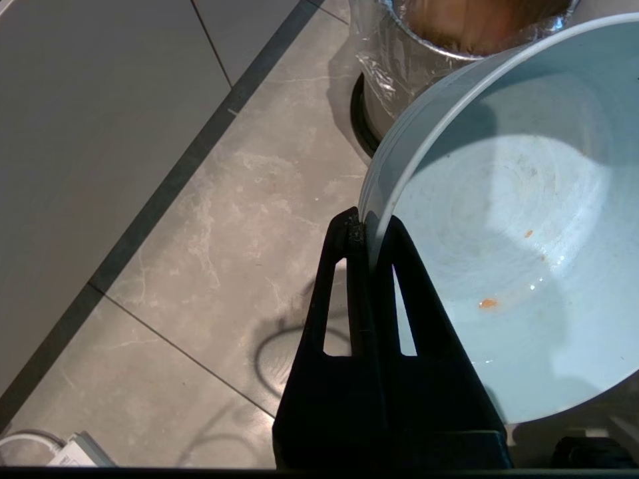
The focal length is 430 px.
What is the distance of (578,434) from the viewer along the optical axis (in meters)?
0.612

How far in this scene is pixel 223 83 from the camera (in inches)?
23.04

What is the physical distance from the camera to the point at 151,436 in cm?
61.9

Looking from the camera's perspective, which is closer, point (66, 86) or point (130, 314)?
point (66, 86)

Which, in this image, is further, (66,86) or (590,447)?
(590,447)

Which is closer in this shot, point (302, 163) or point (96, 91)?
point (96, 91)

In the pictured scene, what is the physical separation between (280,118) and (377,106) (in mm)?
200

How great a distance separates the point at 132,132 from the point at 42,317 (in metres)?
0.244

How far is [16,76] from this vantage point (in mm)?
326

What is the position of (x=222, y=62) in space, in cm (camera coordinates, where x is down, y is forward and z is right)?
(-22.4, 55.5, -12.3)

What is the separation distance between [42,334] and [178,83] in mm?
344

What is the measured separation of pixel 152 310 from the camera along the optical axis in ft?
2.154

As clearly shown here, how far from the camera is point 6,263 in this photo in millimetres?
419

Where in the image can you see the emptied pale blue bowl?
[558,219]

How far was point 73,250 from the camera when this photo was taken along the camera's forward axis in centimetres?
49.8

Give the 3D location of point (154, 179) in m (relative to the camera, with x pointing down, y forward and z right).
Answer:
(-0.076, 0.564, -0.212)

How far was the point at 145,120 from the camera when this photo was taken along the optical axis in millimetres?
484

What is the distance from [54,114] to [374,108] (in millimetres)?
386
